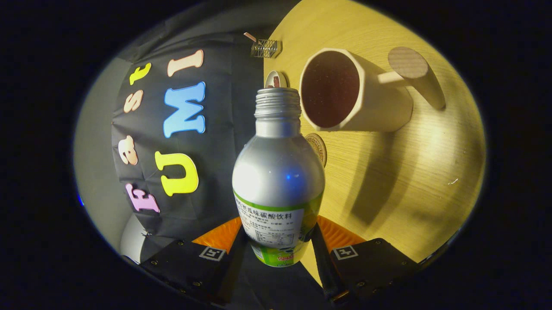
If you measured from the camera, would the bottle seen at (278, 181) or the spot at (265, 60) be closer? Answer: That's the bottle seen at (278, 181).
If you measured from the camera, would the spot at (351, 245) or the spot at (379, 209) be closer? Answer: That's the spot at (351, 245).
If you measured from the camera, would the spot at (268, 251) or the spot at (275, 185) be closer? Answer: That's the spot at (275, 185).
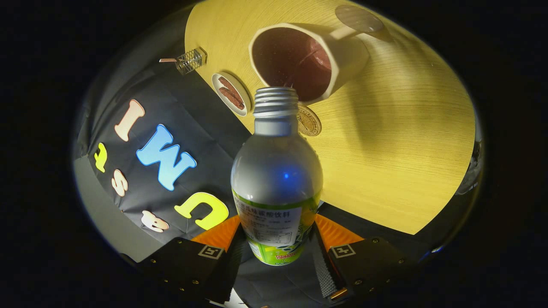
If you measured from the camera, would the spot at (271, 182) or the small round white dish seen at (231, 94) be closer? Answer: That's the spot at (271, 182).
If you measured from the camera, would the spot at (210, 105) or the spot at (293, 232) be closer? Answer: That's the spot at (293, 232).
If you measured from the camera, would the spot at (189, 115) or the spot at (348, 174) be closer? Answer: That's the spot at (348, 174).
